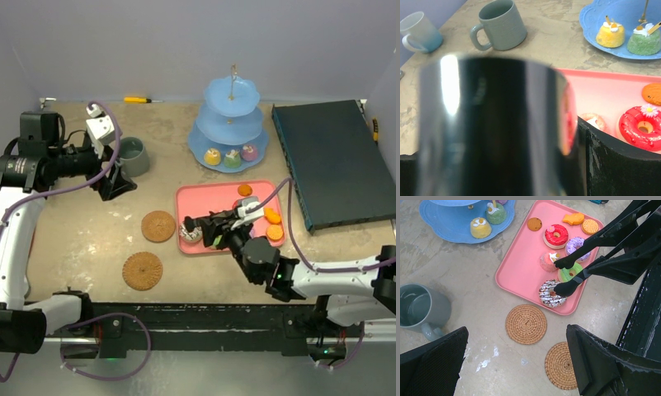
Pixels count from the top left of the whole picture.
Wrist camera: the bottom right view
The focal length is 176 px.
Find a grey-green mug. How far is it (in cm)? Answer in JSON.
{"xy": [416, 308], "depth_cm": 41.1}
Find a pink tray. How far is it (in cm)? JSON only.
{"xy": [520, 270], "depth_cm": 46.4}
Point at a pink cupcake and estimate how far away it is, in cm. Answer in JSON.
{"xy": [548, 261], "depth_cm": 44.5}
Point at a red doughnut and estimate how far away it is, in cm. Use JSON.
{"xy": [556, 235], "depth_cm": 47.3}
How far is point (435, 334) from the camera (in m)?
0.351
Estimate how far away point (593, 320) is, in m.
0.446
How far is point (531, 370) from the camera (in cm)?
40.7
